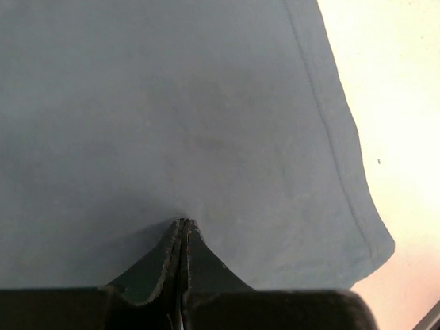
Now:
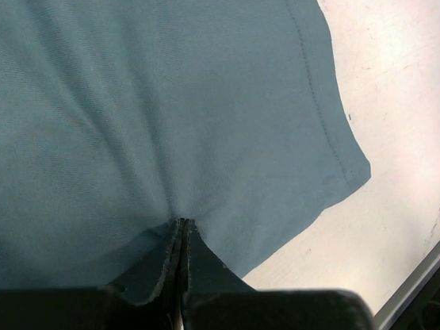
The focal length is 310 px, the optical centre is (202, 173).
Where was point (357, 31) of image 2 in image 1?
[389, 79]
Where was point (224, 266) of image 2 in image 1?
on the gripper
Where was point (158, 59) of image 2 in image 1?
[205, 124]
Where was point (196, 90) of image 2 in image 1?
[237, 149]
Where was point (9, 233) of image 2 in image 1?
[76, 284]
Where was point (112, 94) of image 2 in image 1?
[165, 159]
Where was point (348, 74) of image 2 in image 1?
[378, 121]
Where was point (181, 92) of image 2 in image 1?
[225, 152]
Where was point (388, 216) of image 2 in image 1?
[411, 253]
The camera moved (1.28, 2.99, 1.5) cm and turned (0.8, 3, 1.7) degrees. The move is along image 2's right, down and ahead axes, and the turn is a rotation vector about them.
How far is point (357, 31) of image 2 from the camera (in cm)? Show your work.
Same point in image 1: (389, 79)
Lens distortion: small
With the camera's turn undone = (389, 79) rotated by (-0.8, -3, -1.7) degrees = (364, 81)
Parallax in y = 81 − 31 = 50 px
Pixels from centre = 81 − 173 = -92 px
Depth = (focal length × move down − pixels from centre × move ahead) / parallax = (310 × 2.99 − (-92) × 1.5) / 50 = (926.9 − (-138)) / 50 = 1064.9 / 50 = 21.3 cm
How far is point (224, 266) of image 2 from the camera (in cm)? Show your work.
Same point in image 1: it moves with the camera, so can't triangulate
Estimated depth ≈ 9.2 cm
